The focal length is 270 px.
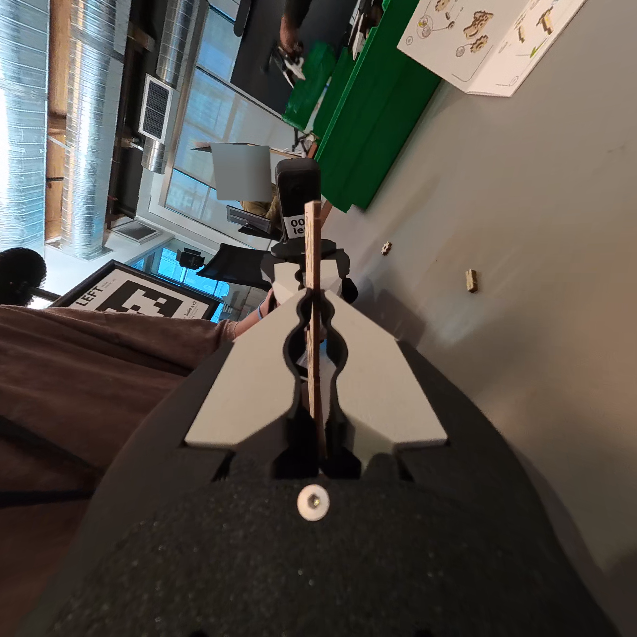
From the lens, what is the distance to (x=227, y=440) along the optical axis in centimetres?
6.4

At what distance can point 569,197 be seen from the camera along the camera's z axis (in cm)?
12.9

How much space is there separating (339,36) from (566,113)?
12.459ft

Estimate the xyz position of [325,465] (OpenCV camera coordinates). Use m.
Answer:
(0.005, 0.105, 0.190)

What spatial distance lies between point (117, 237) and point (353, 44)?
4341mm

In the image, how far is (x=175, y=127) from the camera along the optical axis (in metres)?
4.170

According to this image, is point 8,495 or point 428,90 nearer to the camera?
point 8,495

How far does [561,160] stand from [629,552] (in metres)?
0.168

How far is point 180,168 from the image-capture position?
181.29 inches

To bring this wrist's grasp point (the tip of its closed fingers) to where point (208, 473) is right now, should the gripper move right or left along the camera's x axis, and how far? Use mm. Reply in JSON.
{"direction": "left", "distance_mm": 23}

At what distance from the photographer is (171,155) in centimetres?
440.7

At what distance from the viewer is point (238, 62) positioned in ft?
9.716

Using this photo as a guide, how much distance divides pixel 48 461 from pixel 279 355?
1.031 ft

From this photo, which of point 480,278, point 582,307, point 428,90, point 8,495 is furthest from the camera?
point 428,90

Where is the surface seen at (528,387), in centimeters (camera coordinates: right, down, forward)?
(8.8, 2.9, 11.3)

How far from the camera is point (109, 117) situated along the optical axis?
277.2cm

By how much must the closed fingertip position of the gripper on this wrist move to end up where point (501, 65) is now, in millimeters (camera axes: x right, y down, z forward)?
(154, -196, 71)

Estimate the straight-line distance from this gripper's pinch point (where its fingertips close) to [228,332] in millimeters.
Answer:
344

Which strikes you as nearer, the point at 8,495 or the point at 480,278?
the point at 480,278

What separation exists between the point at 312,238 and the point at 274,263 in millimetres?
141

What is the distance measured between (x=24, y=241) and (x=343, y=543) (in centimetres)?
378.0

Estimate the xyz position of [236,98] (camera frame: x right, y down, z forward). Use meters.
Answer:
(-1.272, -3.410, 4.140)

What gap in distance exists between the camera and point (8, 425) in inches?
9.71

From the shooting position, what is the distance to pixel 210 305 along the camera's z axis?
2.634 feet

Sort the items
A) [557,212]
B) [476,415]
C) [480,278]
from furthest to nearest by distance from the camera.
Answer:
[480,278] > [557,212] > [476,415]

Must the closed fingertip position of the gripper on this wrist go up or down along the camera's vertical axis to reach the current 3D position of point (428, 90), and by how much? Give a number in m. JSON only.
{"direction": "up", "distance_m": 0.287}
